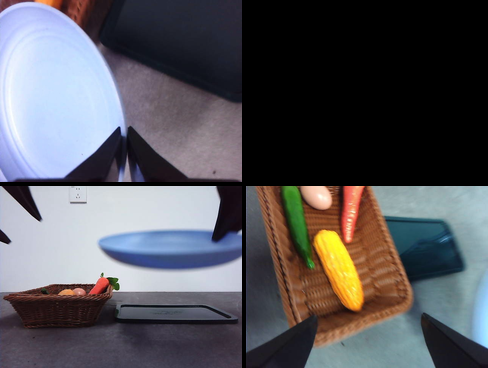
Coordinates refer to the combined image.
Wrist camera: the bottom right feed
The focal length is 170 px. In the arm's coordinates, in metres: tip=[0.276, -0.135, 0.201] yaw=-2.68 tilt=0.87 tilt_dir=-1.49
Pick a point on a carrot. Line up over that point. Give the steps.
Carrot: pixel (349, 213)
Spot straight below the gripper: (334, 335)
Offset right in the picture ≈ 0.014 m
Offset up in the picture ≈ 0.219 m
Picture right, in the arm's axes = (cos(yaw), sin(yaw)) = (cos(-2.68), sin(-2.68)) = (-0.895, -0.445)
Picture up, in the arm's axes = (-sin(yaw), cos(yaw)) = (0.445, -0.895)
Move = offset right × picture right + offset up × picture up = 0.014 × (-0.895, -0.445) + 0.219 × (0.445, -0.895) = (0.085, -0.202) m
New position = tip + move = (0.276, -0.135) + (0.085, -0.202) = (0.361, -0.337) m
Distance to move = √(0.085² + (-0.202)²) = 0.219 m
Lined up before moving (within 0.02 m)? 0.219 ≥ 0.02, so no
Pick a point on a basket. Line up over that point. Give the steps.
Basket: pixel (395, 281)
Spot straight below the gripper: (334, 335)
Offset right in the picture ≈ 0.107 m
Offset up in the picture ≈ 0.099 m
Picture right, in the arm's axes = (cos(yaw), sin(yaw)) = (cos(-2.68), sin(-2.68)) = (-0.895, -0.445)
Picture up, in the arm's axes = (-sin(yaw), cos(yaw)) = (0.445, -0.895)
Move = offset right × picture right + offset up × picture up = 0.107 × (-0.895, -0.445) + 0.099 × (0.445, -0.895) = (-0.052, -0.136) m
New position = tip + move = (0.276, -0.135) + (-0.052, -0.136) = (0.224, -0.271) m
Distance to move = √((-0.052)² + (-0.136)²) = 0.146 m
Lined up before moving (within 0.02 m)? 0.146 ≥ 0.02, so no
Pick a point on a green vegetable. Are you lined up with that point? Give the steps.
Green vegetable: pixel (296, 223)
Spot straight below the gripper: (334, 335)
Offset right in the picture ≈ -0.071 m
Offset up in the picture ≈ 0.172 m
Picture right, in the arm's axes = (cos(yaw), sin(yaw)) = (cos(-2.68), sin(-2.68)) = (-0.895, -0.445)
Picture up, in the arm's axes = (-sin(yaw), cos(yaw)) = (0.445, -0.895)
Move = offset right × picture right + offset up × picture up = -0.071 × (-0.895, -0.445) + 0.172 × (0.445, -0.895) = (0.140, -0.122) m
New position = tip + move = (0.276, -0.135) + (0.140, -0.122) = (0.416, -0.257) m
Distance to move = √(0.140² + (-0.122)²) = 0.186 m
Lined up (within 0.02 m)? 0.186 ≥ 0.02, so no
